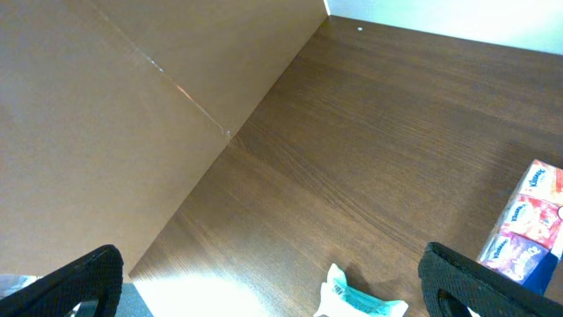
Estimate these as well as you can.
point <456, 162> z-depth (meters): 0.469
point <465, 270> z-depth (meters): 0.077
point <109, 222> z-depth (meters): 0.559
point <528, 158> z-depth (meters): 0.431
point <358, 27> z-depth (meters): 0.689
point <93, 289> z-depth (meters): 0.071
